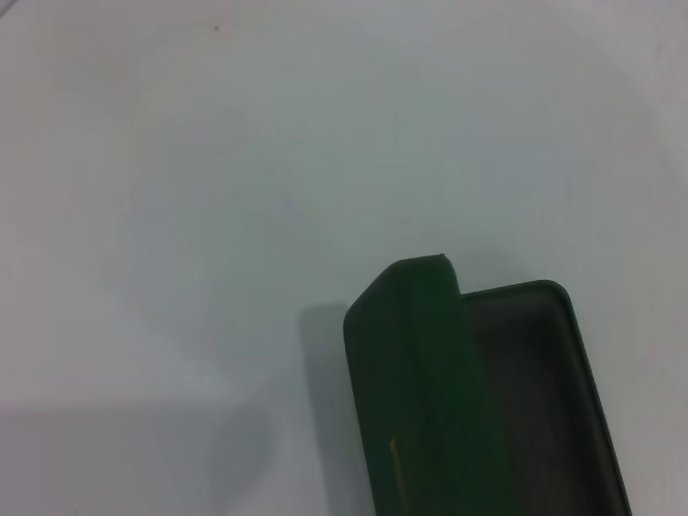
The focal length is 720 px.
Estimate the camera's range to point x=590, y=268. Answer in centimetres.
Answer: Estimated at 27 cm.
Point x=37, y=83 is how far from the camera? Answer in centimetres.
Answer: About 30 cm.
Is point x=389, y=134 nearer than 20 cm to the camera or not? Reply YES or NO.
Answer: NO.
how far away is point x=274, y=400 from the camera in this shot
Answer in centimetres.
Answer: Around 26 cm.
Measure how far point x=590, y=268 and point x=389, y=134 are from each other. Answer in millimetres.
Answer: That's roughly 92 mm.
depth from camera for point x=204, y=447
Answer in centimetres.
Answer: Depth: 26 cm.
